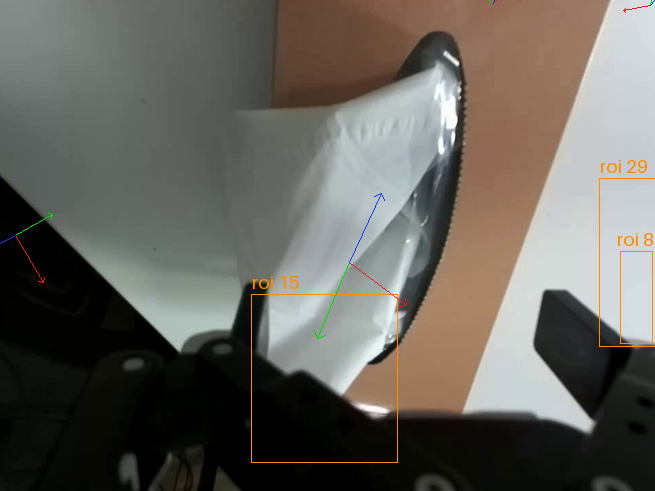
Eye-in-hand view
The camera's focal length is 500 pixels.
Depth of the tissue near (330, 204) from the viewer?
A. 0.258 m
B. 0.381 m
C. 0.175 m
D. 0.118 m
C
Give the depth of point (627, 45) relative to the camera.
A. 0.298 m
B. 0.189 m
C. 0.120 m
A
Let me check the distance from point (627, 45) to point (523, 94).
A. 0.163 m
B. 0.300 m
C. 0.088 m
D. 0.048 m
A
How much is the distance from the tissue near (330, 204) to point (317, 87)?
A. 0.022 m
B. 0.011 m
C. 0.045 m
C
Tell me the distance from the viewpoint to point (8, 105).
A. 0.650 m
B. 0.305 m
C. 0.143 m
B
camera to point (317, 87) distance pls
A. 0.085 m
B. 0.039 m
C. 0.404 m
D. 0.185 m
D
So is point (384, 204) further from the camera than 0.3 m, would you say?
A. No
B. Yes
A
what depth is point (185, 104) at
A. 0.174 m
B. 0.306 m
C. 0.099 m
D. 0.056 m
B
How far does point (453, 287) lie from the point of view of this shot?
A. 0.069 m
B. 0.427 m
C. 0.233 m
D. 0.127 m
C
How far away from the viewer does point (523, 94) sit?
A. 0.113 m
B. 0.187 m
B
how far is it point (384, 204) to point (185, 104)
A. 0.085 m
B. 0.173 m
B
